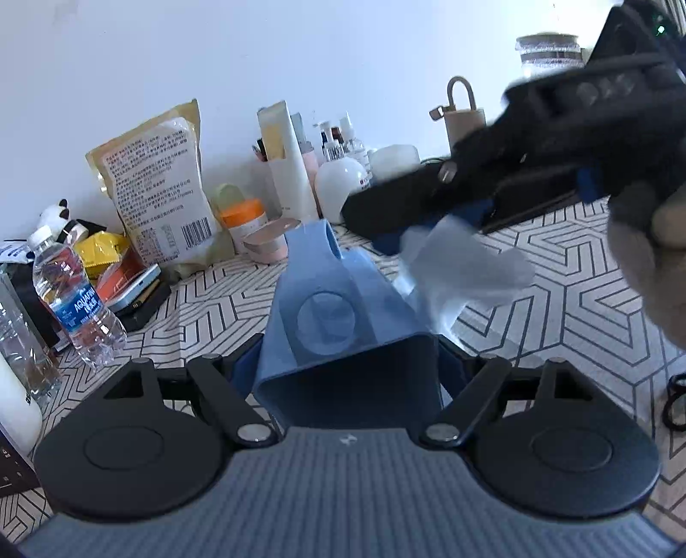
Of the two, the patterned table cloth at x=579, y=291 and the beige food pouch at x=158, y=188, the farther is the beige food pouch.
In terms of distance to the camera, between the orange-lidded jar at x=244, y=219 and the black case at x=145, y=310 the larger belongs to the orange-lidded jar.
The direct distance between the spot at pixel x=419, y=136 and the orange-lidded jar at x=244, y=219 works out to 396 millimetres.
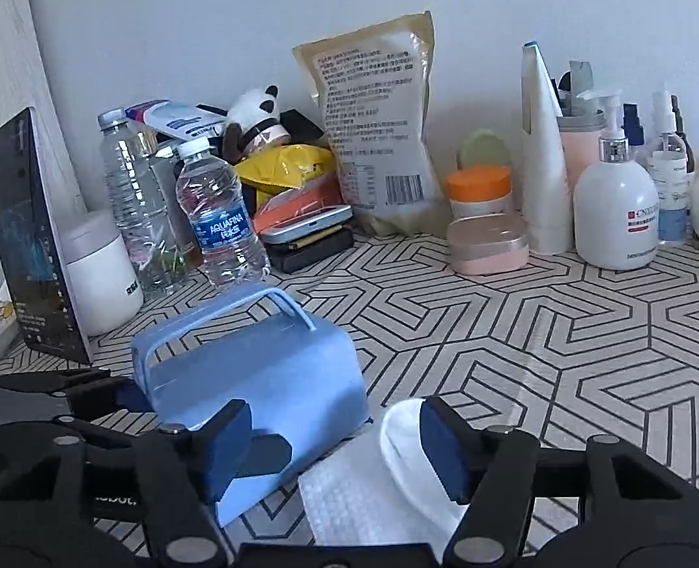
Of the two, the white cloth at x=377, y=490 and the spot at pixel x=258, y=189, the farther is the spot at pixel x=258, y=189.
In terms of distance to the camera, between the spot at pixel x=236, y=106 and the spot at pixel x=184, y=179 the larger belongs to the spot at pixel x=236, y=106.
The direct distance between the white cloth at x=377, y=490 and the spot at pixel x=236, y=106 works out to 514 millimetres.
